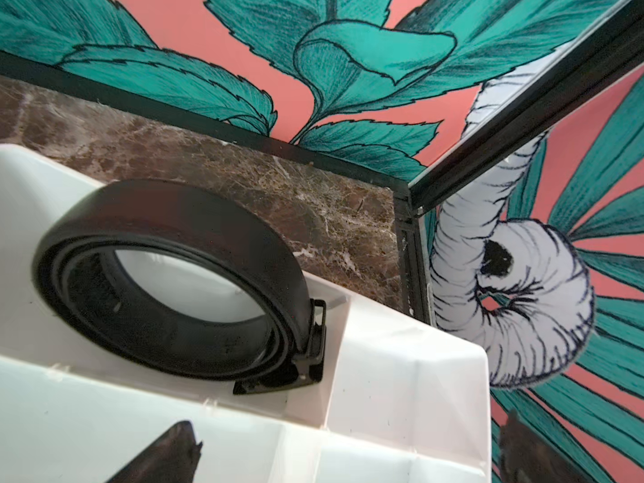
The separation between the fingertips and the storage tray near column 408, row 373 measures 183 millimetres.
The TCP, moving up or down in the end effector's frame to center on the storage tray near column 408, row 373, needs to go 113 millimetres down.
